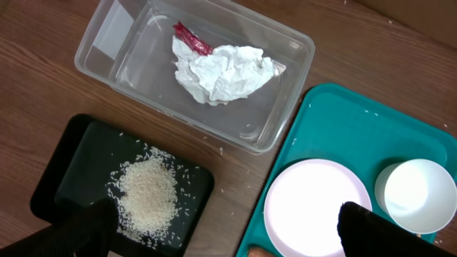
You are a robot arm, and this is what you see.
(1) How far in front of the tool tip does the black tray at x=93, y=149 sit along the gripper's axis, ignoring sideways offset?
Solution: In the gripper's forward direction, the gap from the tips to the black tray at x=93, y=149 measures 11.5 inches.
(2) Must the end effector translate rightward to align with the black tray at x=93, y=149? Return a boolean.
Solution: false
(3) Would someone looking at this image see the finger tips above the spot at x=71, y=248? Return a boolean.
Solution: True.
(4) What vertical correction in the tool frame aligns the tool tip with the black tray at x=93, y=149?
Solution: For the arm to point straight at the black tray at x=93, y=149, its up/down shift in the tool frame is 5.8 inches down.
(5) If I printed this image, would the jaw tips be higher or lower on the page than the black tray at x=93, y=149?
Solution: The jaw tips are lower in the image.
